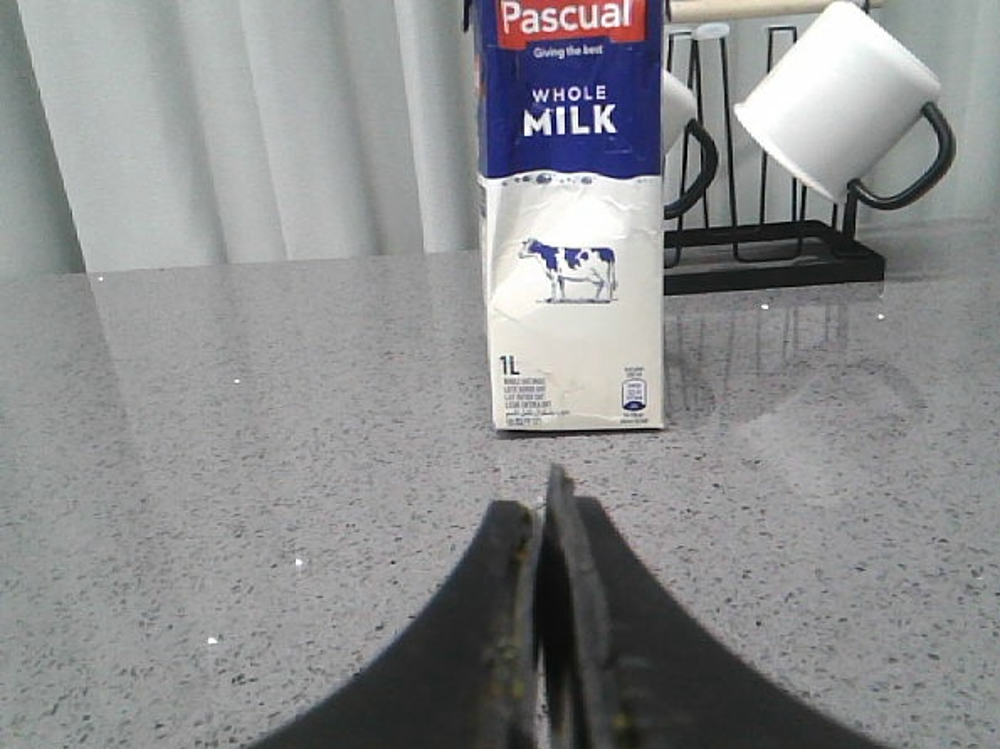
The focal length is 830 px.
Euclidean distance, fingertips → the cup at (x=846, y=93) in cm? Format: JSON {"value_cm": 44.8}
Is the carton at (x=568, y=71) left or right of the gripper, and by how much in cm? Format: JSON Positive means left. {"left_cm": -1.5}
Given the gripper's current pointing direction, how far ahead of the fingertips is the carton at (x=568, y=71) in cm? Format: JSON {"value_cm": 23.0}
